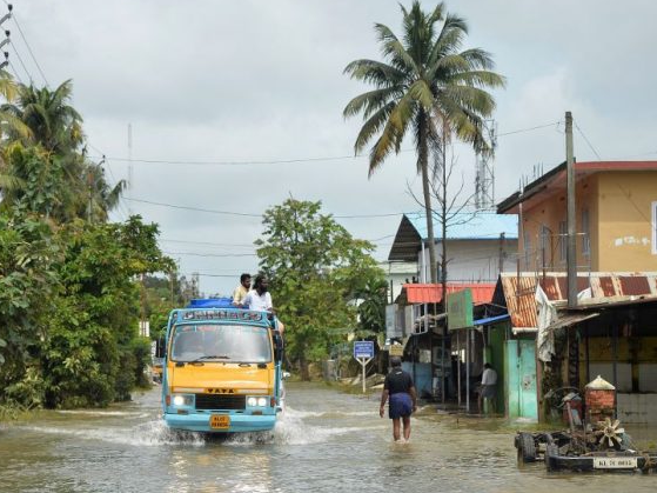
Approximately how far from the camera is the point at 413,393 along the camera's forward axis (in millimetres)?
21156

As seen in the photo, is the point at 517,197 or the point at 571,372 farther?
the point at 517,197

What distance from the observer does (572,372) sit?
1020 inches

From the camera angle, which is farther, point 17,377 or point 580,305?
point 17,377

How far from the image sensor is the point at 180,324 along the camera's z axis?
21848mm

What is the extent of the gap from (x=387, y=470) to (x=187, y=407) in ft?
15.6

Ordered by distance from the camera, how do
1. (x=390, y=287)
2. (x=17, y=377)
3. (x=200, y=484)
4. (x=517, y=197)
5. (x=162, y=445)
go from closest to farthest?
(x=200, y=484) → (x=162, y=445) → (x=17, y=377) → (x=517, y=197) → (x=390, y=287)

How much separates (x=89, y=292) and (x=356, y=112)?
14587mm

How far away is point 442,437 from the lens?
24015 mm

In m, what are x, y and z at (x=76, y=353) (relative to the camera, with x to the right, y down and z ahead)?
(-7.37, 3.14, 34.07)

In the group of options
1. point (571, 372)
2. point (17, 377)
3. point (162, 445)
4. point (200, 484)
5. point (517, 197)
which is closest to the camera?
point (200, 484)

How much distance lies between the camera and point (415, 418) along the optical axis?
103 ft

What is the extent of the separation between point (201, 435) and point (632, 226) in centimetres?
1664

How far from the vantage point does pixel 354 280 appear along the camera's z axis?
71.6 metres

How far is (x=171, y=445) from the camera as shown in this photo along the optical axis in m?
21.3

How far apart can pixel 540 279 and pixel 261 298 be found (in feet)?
30.6

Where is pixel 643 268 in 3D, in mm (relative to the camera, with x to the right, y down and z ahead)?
(9115, 646, 33683)

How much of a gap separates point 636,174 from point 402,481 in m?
20.3

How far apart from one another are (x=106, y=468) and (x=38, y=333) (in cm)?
617

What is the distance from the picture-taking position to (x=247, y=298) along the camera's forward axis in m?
23.8

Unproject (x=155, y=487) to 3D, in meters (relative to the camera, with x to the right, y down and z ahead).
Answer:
(-2.18, 3.04, 14.68)

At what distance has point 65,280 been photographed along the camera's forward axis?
35099mm

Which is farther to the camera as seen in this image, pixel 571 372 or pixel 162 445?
pixel 571 372
